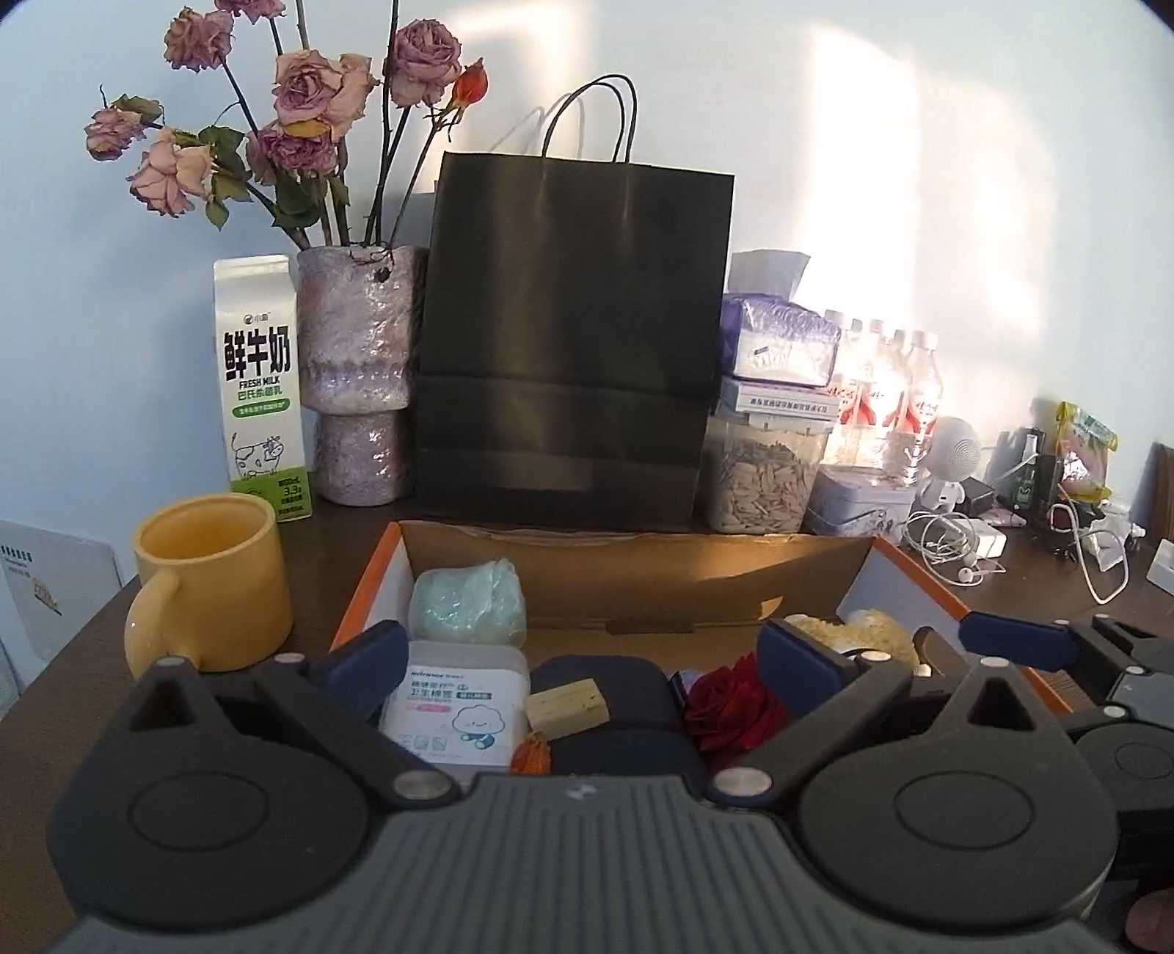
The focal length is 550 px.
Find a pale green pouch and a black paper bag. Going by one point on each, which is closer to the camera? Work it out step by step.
Pale green pouch: at (470, 602), depth ≈ 27.2 cm
Black paper bag: at (573, 338), depth ≈ 44.9 cm
Comparison: 27.2 < 44.9
Answer: pale green pouch
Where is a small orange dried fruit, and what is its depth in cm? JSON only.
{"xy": [533, 756], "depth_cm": 18.7}
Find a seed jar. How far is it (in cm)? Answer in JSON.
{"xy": [764, 470], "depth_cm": 48.3}
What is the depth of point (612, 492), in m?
0.488
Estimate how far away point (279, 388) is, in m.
0.398
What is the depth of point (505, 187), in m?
0.406
